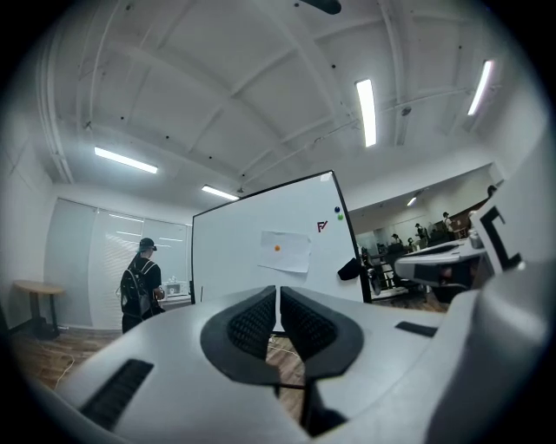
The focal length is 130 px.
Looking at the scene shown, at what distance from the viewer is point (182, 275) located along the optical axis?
2.661 meters

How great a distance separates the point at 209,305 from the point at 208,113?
301.2cm

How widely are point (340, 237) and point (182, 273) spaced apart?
3547 millimetres

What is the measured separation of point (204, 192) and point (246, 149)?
2030 millimetres

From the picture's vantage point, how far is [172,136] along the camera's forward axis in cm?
204.2

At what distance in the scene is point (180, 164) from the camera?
2.628 metres

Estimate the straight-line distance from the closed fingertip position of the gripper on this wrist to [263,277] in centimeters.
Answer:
69.6

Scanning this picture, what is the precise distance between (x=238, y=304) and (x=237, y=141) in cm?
331.8

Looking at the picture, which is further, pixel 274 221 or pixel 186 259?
pixel 186 259

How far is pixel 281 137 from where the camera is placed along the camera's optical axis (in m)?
2.756

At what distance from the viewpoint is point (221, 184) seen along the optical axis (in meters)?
3.743

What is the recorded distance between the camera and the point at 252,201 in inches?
35.39

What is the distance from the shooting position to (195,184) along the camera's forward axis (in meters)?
3.461

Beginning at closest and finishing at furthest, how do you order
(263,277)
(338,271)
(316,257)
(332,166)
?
(338,271)
(316,257)
(263,277)
(332,166)

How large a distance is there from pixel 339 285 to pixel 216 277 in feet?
2.649

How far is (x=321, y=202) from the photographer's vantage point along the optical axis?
0.727 metres

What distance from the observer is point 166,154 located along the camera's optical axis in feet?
7.337

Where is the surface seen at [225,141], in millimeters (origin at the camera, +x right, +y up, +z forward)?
(-1183, 1814, 2581)

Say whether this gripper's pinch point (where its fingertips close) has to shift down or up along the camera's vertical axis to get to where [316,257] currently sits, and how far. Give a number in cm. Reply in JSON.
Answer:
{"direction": "down", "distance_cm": 14.0}

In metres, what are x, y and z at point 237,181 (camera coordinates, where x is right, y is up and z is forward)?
(-1.217, 1.216, 3.784)

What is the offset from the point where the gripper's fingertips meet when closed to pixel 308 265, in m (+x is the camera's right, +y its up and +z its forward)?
(0.158, -0.183, 0.558)

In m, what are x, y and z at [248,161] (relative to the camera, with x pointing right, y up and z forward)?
(-0.784, 1.633, 3.330)

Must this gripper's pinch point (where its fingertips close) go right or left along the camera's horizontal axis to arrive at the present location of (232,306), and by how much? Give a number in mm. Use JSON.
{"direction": "left", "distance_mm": 36}

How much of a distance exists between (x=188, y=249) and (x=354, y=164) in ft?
17.145

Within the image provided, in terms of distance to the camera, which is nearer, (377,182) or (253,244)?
(253,244)

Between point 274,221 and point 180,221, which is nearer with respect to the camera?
point 274,221

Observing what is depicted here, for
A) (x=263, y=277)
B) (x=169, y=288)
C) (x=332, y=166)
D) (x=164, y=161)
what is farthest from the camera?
(x=332, y=166)
